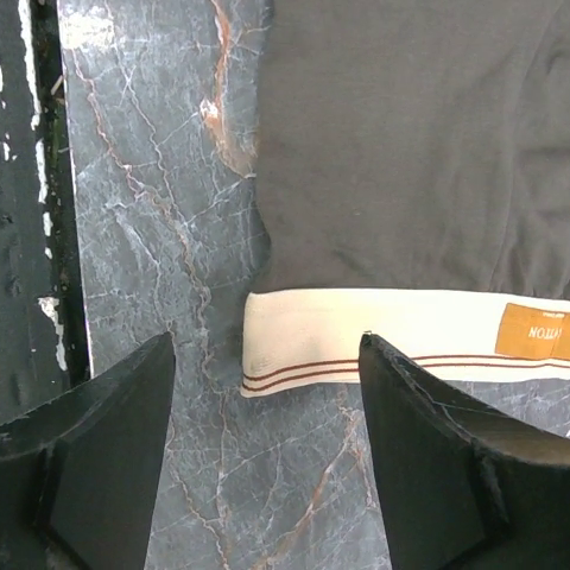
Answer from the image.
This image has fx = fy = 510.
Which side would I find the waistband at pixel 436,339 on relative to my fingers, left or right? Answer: right
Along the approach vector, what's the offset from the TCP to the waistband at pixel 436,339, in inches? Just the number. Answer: 1.3
